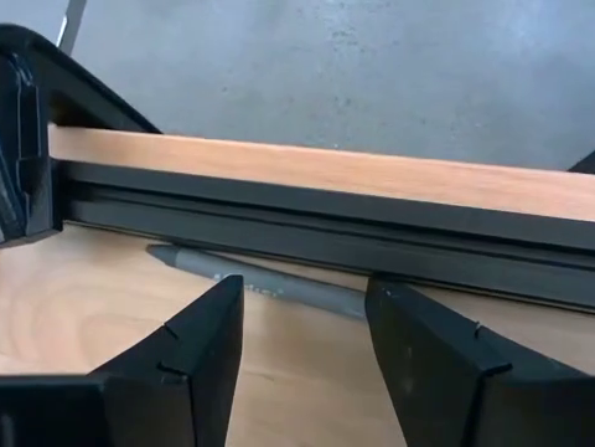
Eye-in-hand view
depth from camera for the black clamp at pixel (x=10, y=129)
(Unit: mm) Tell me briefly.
119 mm, roughly.
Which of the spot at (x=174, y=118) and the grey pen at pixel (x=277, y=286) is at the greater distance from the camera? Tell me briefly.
It's the spot at (x=174, y=118).
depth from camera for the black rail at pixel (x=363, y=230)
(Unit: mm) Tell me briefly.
Somewhere near 110 mm.
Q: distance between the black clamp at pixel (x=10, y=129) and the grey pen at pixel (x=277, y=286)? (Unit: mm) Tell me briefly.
Roughly 97 mm.
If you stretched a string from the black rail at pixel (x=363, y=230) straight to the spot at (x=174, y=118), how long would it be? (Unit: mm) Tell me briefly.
Close to 1090 mm.
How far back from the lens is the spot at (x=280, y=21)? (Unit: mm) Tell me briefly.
Maybe 1106 mm.
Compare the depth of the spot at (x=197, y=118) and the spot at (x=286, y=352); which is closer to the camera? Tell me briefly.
The spot at (x=286, y=352).
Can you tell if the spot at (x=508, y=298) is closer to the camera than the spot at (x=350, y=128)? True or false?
True
